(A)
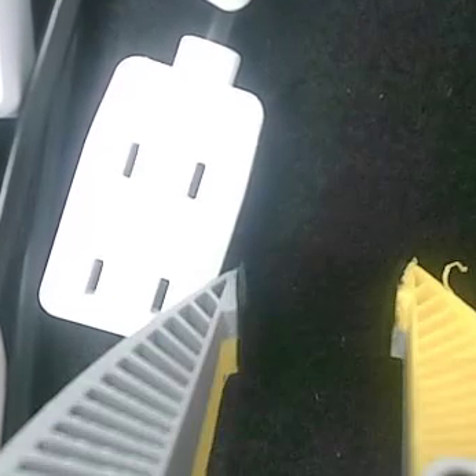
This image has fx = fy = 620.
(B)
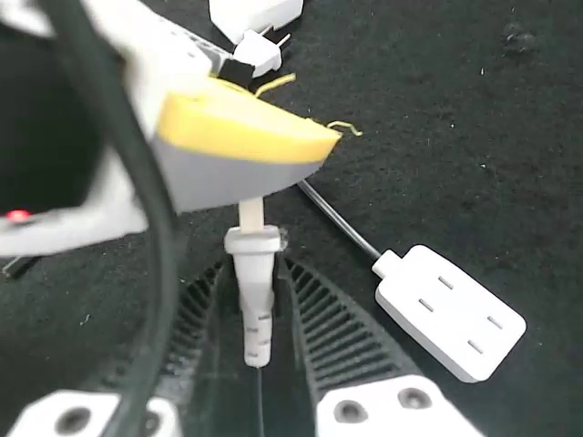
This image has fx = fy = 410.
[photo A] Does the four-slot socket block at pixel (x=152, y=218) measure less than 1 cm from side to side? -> no
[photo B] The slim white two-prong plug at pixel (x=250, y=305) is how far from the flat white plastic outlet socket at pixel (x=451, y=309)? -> The distance separating the flat white plastic outlet socket at pixel (x=451, y=309) and the slim white two-prong plug at pixel (x=250, y=305) is roughly 7.8 cm.
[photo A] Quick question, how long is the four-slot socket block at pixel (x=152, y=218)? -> Measured along its longest side, the four-slot socket block at pixel (x=152, y=218) is about 5.5 cm.
